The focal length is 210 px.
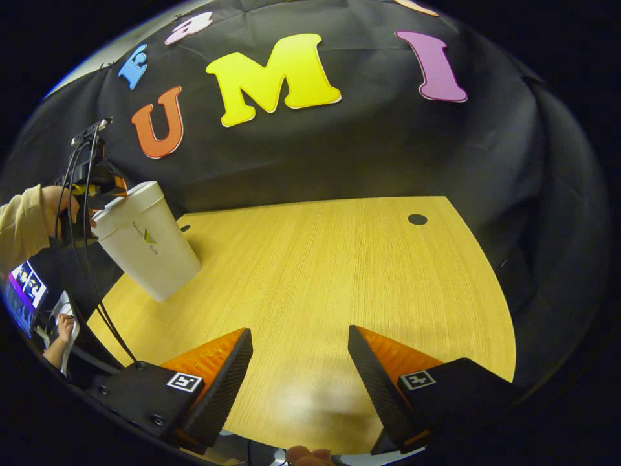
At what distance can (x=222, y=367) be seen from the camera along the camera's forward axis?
8.3 cm

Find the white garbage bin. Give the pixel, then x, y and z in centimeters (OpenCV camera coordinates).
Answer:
(151, 249), at (-37.3, 4.1, 38.3)

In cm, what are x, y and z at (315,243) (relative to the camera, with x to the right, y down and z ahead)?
(1.4, 2.9, 52.3)

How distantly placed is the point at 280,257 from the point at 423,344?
1.246 ft

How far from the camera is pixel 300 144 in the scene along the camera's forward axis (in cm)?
54.7

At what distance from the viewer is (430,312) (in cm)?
29.5

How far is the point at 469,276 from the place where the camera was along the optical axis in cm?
33.0

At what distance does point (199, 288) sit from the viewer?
45.1cm

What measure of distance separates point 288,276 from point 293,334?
15.6 centimetres

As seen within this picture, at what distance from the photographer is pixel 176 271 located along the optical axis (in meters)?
0.450

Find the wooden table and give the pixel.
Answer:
[326, 272]

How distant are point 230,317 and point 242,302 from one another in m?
0.046

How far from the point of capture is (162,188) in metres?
0.726

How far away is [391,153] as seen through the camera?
1.701ft

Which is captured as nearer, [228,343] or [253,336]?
[228,343]

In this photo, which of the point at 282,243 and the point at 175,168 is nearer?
the point at 282,243

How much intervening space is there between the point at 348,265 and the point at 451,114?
0.547 m

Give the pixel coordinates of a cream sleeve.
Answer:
[19,223]

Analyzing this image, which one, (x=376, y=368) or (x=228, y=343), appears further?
(x=228, y=343)

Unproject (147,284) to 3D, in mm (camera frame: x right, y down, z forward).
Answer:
(-411, 145, 391)
